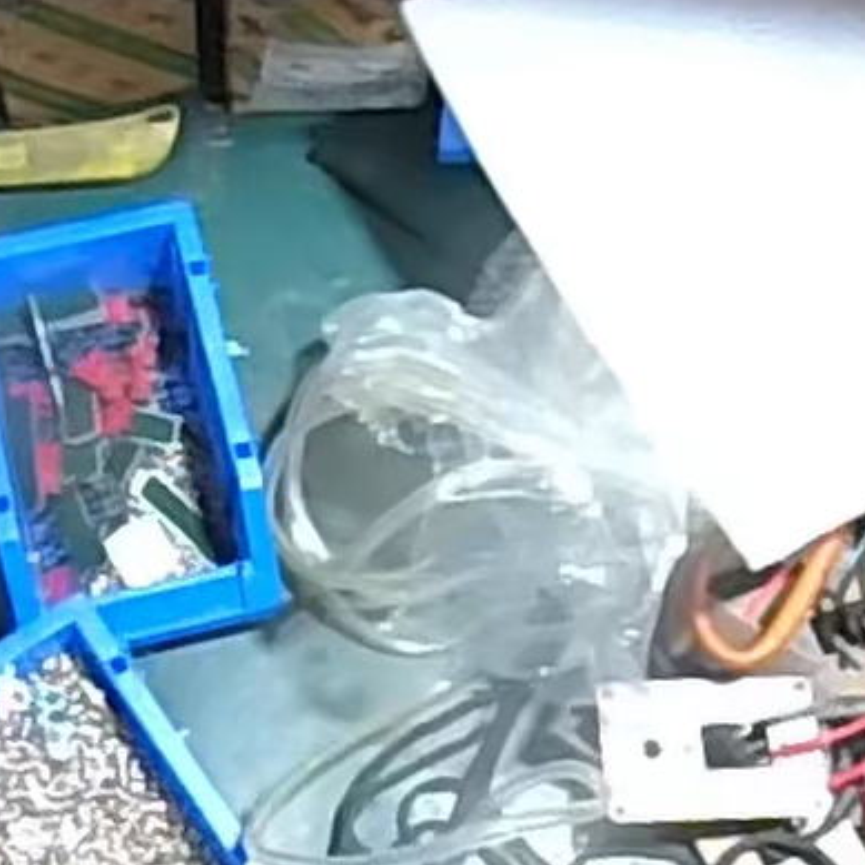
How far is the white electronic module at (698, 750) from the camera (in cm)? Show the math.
Edges: (598, 753), (826, 747)
Real size ~ 9.5 cm
Apparent size = sqrt((826 - 598)**2 + (753 - 747)**2) = 228 px
Focal length ~ 1610 px
Depth = focal length * real size / apparent size = 1610 * 9.5 / 228 = 67.1 cm
